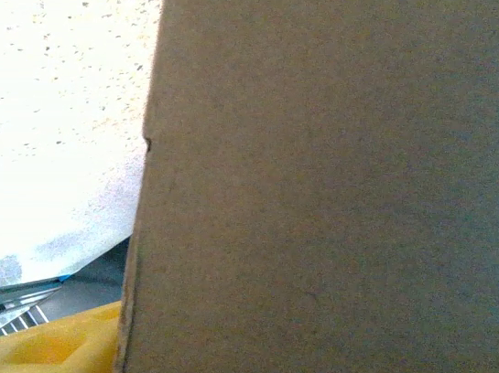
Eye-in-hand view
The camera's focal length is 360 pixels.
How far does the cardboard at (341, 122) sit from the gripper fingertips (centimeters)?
6.0 cm
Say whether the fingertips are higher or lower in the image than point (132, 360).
higher
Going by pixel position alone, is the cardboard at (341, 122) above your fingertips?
yes
